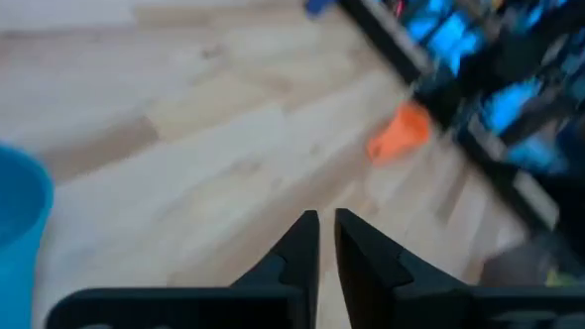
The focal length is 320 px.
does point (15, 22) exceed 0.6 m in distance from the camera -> no
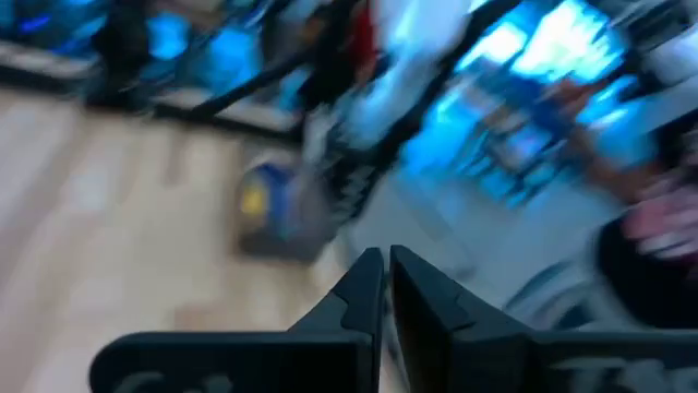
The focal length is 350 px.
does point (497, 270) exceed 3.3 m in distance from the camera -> no
